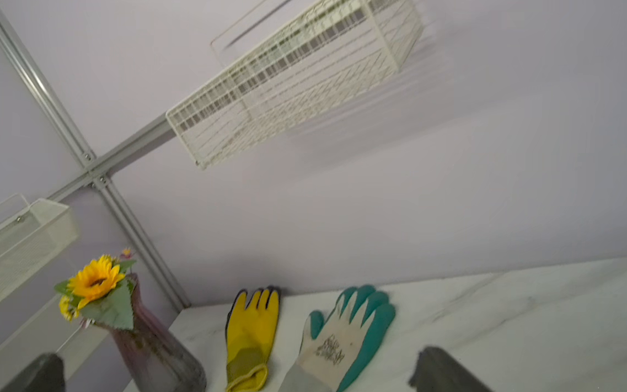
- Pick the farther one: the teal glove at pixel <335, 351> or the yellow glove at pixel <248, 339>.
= yellow glove
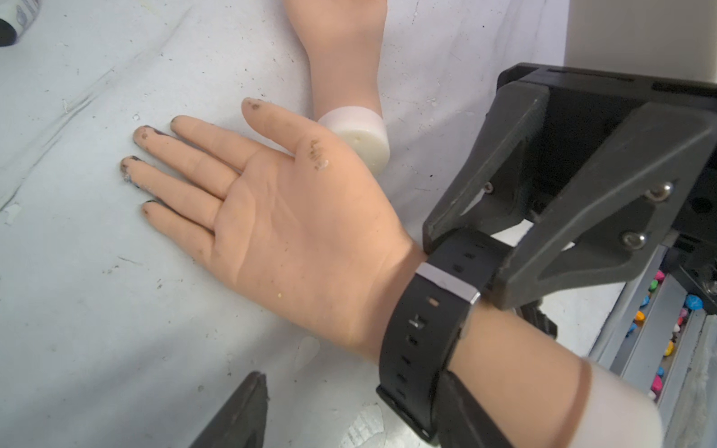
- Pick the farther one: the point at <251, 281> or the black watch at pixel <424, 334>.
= point at <251, 281>
